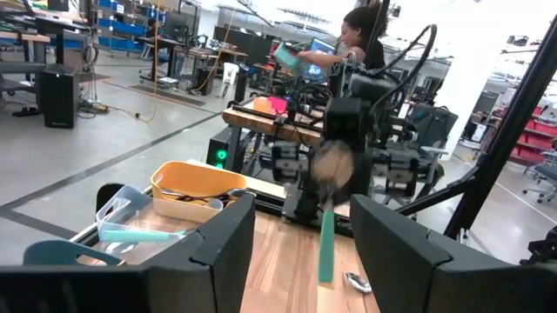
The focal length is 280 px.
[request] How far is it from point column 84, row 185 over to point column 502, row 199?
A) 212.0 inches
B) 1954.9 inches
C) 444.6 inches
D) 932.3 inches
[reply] A
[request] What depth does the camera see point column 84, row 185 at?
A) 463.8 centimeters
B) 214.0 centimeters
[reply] B
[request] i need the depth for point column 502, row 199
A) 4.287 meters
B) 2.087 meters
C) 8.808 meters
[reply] A
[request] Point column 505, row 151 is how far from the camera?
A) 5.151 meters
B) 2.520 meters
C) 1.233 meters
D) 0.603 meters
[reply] D
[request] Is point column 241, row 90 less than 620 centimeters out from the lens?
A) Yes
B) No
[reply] A
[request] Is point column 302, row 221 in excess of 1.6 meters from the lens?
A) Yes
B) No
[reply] B
